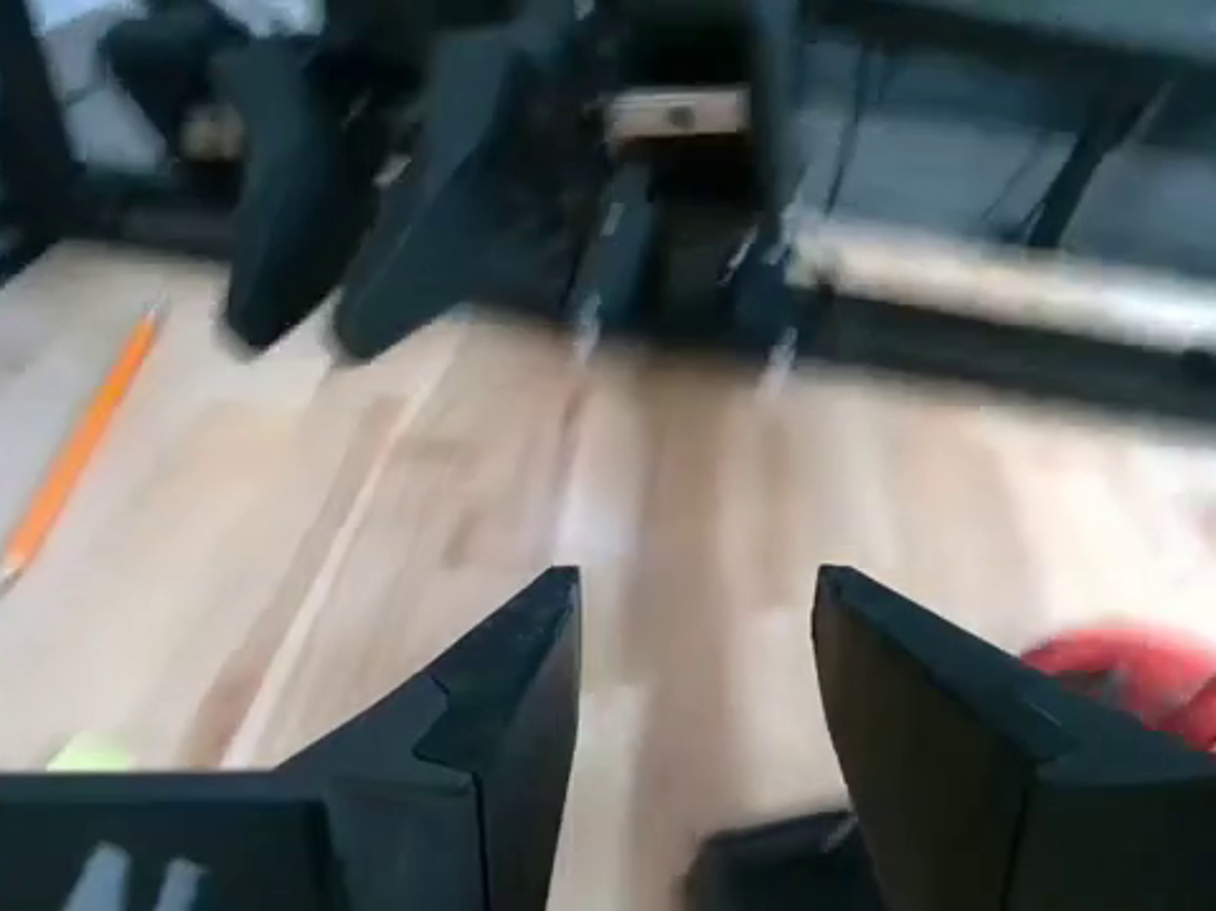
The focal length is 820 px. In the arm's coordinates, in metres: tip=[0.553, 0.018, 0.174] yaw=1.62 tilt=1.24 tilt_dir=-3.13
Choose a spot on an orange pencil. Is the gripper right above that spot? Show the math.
Orange pencil: pixel (36, 524)
Spot straight below the gripper: below the image
Offset right in the image ≈ -0.221 m
Offset up in the image ≈ 0.152 m
Image right, in the arm's axes = (cos(yaw), sin(yaw)) = (cos(1.62), sin(1.62)) = (-0.049, 0.999)
Image up, in the arm's axes = (-sin(yaw), cos(yaw)) = (-0.999, -0.049)
Move = offset right * image right + offset up * image up = -0.221 * (-0.049, 0.999) + 0.152 * (-0.999, -0.049) = (-0.141, -0.228) m
Goal = tip + move = (0.553, 0.018) + (-0.141, -0.228) = (0.412, -0.210) m
Length of the move = sqrt((-0.141)^2 + (-0.228)^2) = 0.268 m
Lined up (within 0.02 m)? 0.268 >= 0.02, so no
